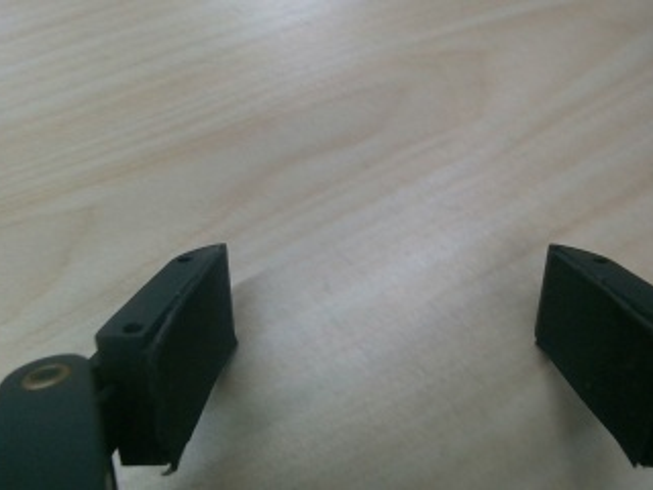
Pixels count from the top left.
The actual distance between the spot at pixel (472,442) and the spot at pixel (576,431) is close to 2 centimetres.
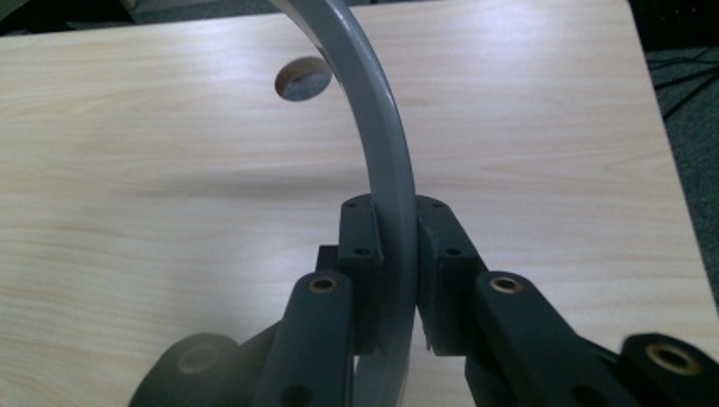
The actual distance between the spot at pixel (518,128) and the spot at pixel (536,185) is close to 4 centimetres.
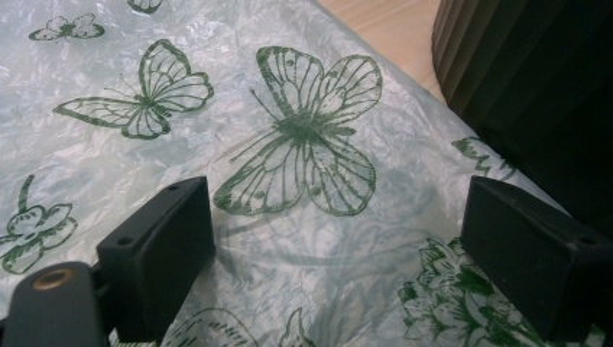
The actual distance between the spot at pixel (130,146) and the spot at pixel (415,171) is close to 11 centimetres.
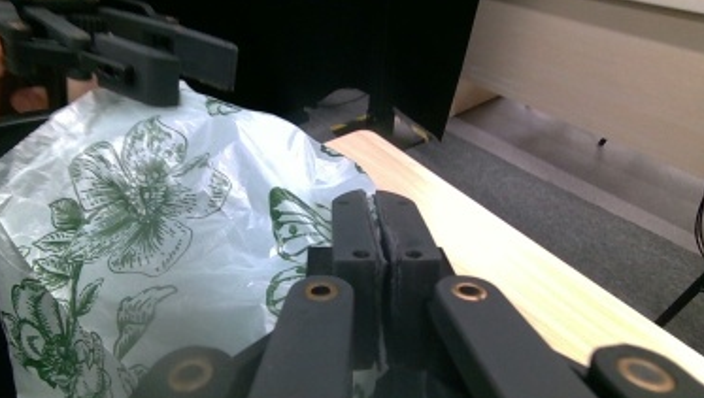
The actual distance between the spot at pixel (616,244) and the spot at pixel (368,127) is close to 106 centimetres.
